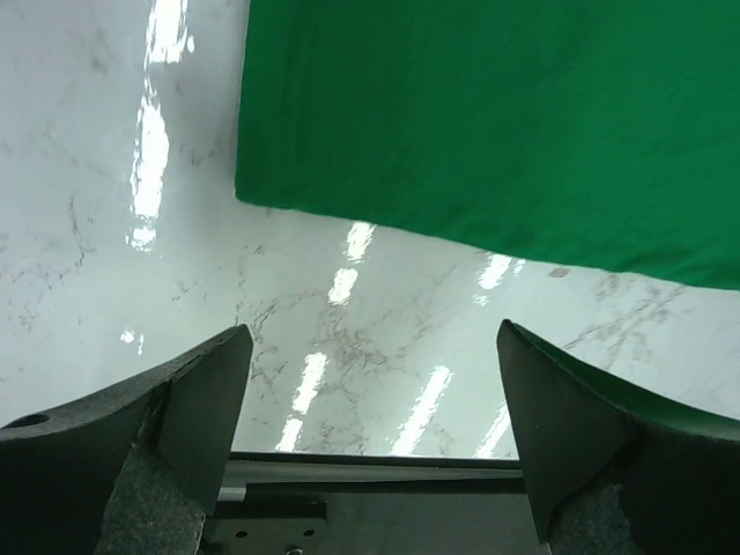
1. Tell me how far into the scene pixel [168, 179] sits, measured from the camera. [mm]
163 mm
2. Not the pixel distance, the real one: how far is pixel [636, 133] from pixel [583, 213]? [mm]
39 mm
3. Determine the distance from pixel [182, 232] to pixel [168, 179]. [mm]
21 mm
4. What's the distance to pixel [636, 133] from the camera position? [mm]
195 mm
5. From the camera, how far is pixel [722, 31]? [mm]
181 mm
